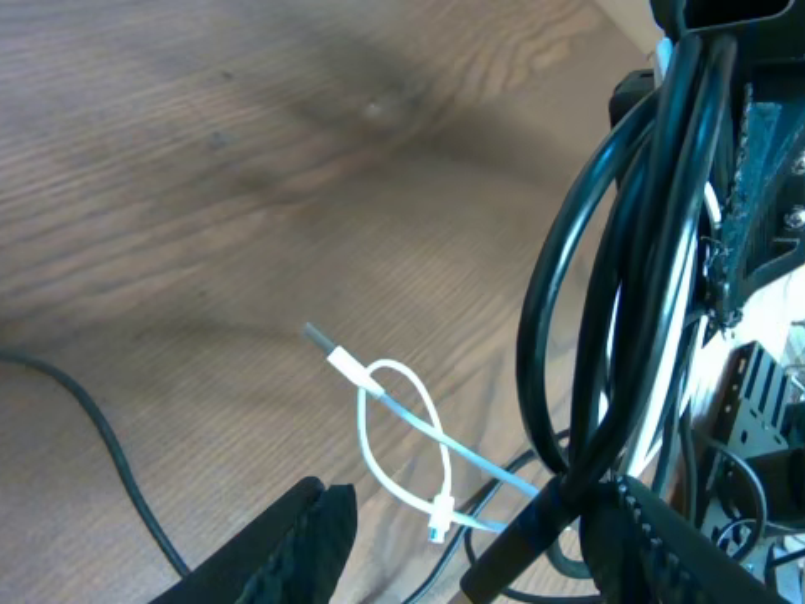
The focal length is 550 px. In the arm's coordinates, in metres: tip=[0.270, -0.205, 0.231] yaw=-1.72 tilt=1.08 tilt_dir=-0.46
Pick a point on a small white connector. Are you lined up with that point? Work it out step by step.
Small white connector: at (441, 520)
Spot straight below the gripper: (218, 579)
Offset right in the picture ≈ 0.124 m
Offset up in the picture ≈ 0.039 m
Picture right, in the arm's axes = (cos(yaw), sin(yaw)) = (cos(-1.72), sin(-1.72)) = (-0.149, -0.989)
Picture up, in the arm's axes = (-sin(yaw), cos(yaw)) = (0.989, -0.149)
Move = offset right · picture right + offset up · picture up = 0.124 · (-0.149, -0.989) + 0.039 · (0.989, -0.149) = (0.020, -0.128) m
New position = tip + move = (0.270, -0.205) + (0.020, -0.128) = (0.290, -0.333) m
Length of the move = √(0.020² + (-0.128)²) = 0.130 m
Lined up (within 0.02 m)? 0.130 ≥ 0.02, so no
